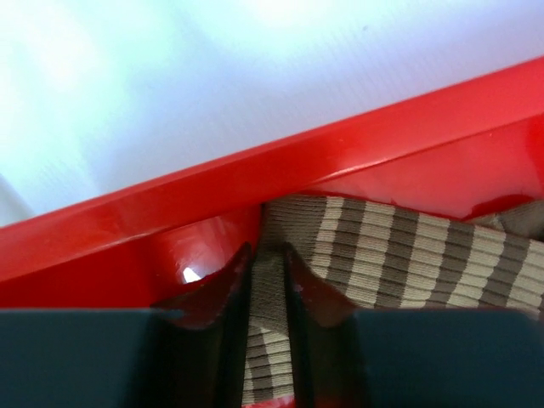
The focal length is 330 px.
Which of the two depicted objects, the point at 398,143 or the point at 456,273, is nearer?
the point at 398,143

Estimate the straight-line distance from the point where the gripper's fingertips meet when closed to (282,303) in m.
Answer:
0.03

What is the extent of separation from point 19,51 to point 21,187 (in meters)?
0.06

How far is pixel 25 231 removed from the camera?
3.28 inches

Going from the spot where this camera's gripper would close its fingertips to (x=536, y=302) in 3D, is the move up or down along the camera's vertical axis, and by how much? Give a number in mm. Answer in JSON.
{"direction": "down", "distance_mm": 23}

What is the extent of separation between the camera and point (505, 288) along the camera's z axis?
14.8cm

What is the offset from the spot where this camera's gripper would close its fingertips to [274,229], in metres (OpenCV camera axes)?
(0.004, -0.009, 0.000)

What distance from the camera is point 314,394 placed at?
7.5 centimetres

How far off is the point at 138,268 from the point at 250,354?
0.07 meters

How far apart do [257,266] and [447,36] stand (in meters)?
0.14

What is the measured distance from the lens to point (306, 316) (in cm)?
8.4

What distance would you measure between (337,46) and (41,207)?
16.2 centimetres

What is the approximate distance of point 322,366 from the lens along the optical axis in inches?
2.48

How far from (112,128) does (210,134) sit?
46 millimetres

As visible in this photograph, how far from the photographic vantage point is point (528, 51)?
15.5 cm

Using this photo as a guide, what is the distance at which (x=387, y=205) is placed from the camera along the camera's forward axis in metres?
0.15

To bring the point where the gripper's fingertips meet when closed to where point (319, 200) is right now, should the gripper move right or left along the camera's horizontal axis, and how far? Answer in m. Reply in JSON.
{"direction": "right", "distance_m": 0.023}

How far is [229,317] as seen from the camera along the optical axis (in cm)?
9.1

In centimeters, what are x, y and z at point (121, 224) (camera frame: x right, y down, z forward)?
(-3.7, 0.5, 8.3)

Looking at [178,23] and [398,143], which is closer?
[398,143]

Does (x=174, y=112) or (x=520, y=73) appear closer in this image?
(x=520, y=73)

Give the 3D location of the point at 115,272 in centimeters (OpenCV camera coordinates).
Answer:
(-6.9, 3.0, 14.7)

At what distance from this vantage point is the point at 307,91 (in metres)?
0.15

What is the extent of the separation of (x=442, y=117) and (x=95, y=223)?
90 mm

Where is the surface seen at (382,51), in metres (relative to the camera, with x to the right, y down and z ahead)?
(0.052, -0.071, 0.153)
